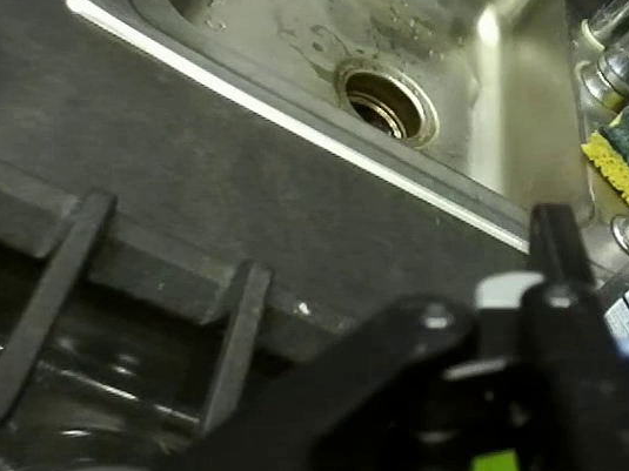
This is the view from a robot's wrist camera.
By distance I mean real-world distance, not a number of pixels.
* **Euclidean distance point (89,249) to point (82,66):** 0.214 m
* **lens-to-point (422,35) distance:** 0.928 m
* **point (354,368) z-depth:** 0.110 m
